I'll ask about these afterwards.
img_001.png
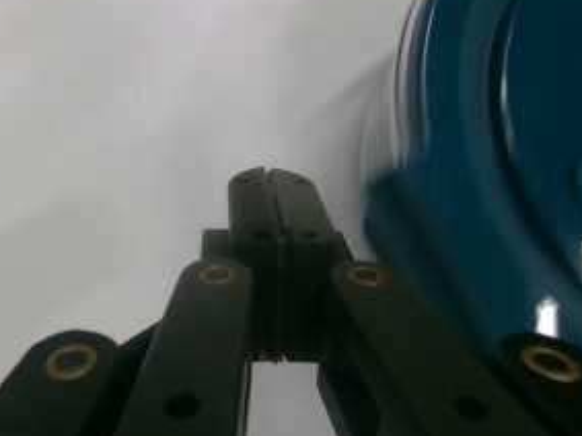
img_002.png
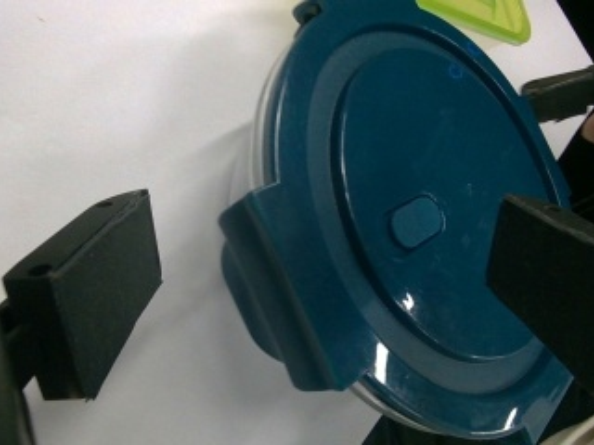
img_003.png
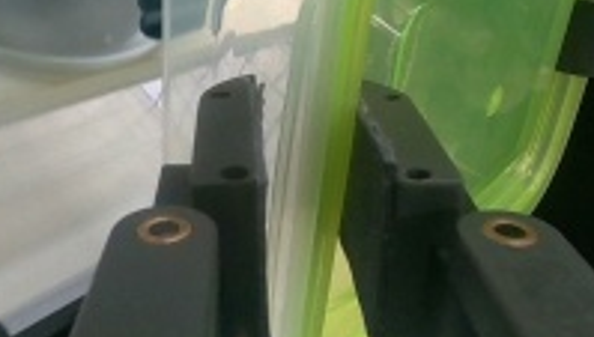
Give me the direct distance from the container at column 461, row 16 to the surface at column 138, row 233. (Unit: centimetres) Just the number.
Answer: 12.8
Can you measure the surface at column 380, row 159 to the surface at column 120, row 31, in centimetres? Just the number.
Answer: 17.4
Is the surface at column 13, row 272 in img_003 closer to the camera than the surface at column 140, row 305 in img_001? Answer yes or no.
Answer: No
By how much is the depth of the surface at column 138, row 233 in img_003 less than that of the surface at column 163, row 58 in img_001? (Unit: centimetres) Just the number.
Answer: 8.5
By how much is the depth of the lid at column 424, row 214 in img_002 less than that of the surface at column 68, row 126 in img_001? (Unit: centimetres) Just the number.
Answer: 2.4
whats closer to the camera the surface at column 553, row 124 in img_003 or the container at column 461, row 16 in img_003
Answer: container at column 461, row 16 in img_003
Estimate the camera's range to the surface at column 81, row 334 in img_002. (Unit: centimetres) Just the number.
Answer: 6.9
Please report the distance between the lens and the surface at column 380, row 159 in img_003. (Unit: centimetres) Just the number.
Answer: 8.7
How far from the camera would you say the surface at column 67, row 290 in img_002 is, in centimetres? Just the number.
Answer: 6.5
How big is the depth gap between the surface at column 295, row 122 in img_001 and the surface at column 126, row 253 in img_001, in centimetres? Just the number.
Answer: 2.6
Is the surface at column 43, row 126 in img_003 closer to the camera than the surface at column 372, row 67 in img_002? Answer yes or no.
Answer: No
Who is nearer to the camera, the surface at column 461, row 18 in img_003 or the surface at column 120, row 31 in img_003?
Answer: surface at column 461, row 18 in img_003
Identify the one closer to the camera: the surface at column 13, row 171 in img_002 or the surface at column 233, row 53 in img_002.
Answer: surface at column 13, row 171 in img_002
